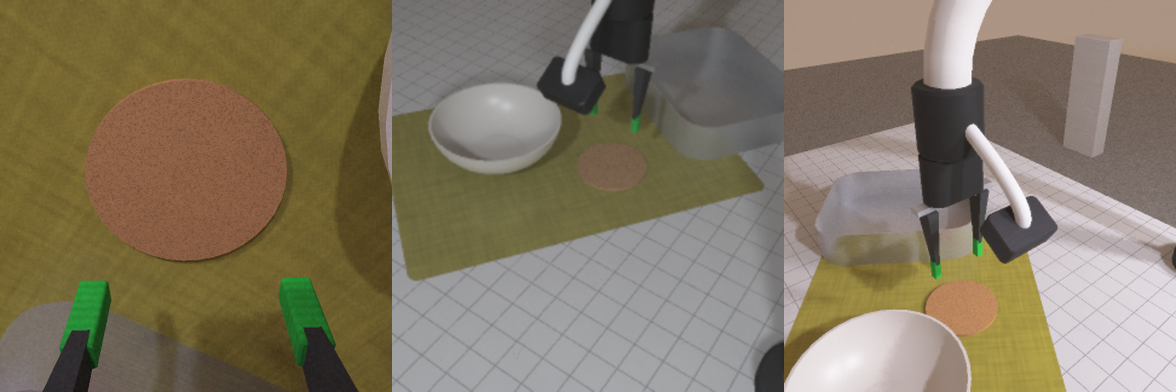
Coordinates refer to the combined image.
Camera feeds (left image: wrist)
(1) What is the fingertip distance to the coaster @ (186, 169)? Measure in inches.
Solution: 2.7 inches from the fingertips.
